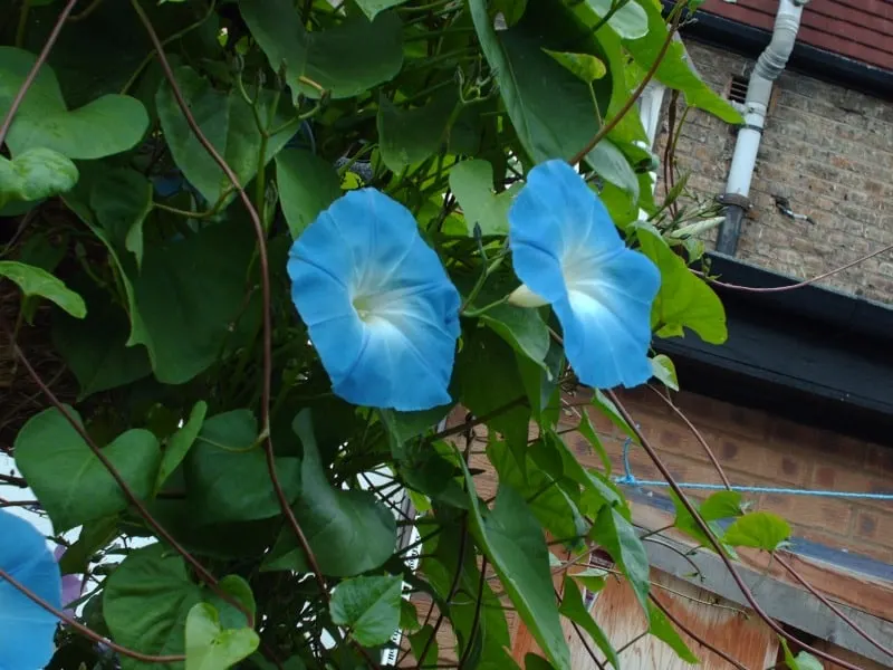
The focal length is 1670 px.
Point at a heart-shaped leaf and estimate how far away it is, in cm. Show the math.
Location: (333, 522)
Endpoints: (295, 420), (357, 573)
Size in pixels = sqrt((357 - 295)^2 + (573 - 420)^2) = 165 px
Physical size ≈ 6.6 cm
Depth = focal length * physical size / size in pixels = 1670 * 6.6 / 165 = 66.8 cm
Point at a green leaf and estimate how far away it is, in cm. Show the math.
Location: (191, 298)
Endpoints: (155, 375), (227, 221)
Size in pixels = sqrt((227 - 155)^2 + (375 - 221)^2) = 170 px
Physical size ≈ 6.8 cm
Depth = focal length * physical size / size in pixels = 1670 * 6.8 / 170 = 66.8 cm
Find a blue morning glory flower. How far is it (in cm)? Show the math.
Location: (375, 303)
Endpoints: (337, 200), (415, 408)
Size in pixels = sqrt((415 - 337)^2 + (408 - 200)^2) = 222 px
Physical size ≈ 8.3 cm
Depth = focal length * physical size / size in pixels = 1670 * 8.3 / 222 = 62.4 cm
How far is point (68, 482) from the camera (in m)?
0.610
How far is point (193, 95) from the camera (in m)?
0.673
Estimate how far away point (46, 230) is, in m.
0.687
